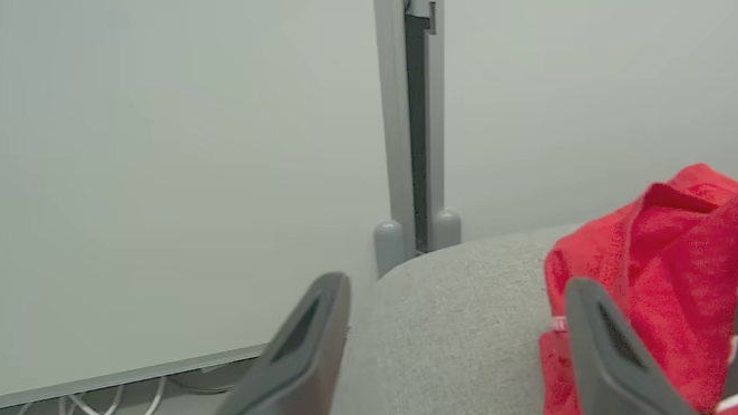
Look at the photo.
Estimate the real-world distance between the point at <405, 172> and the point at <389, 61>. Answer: roughly 13.4 centimeters
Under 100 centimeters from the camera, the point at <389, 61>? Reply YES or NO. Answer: YES
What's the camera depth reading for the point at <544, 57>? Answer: roughly 64.4 centimeters
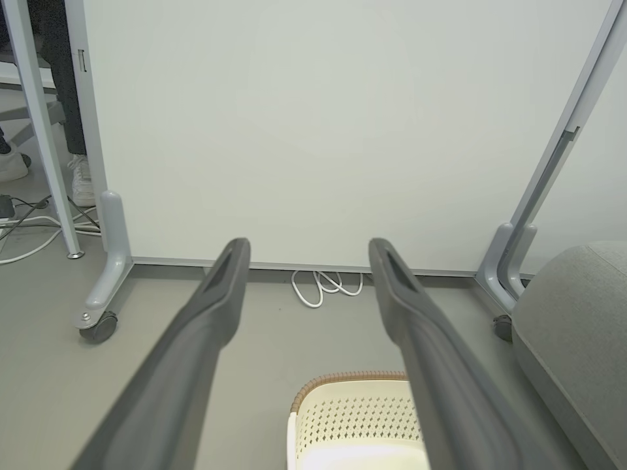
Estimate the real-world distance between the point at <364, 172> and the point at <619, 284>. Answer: roughly 48.0 centimeters
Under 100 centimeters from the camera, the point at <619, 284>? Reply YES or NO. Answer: YES
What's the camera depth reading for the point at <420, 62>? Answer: roughly 58.7 centimeters
